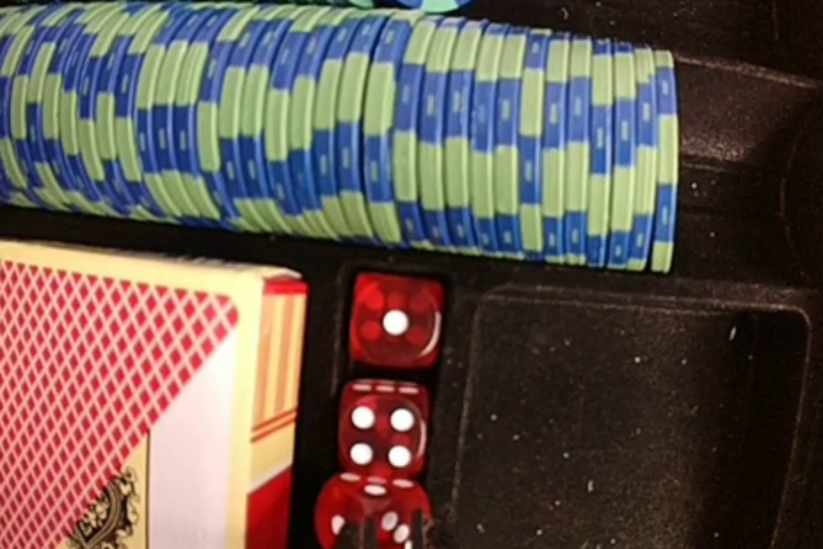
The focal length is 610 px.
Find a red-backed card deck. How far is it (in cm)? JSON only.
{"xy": [139, 375], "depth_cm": 9.3}
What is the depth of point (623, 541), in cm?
11.5
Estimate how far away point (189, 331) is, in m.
0.091
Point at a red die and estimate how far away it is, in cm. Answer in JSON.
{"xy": [397, 310], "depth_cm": 10.6}
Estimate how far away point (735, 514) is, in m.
0.110
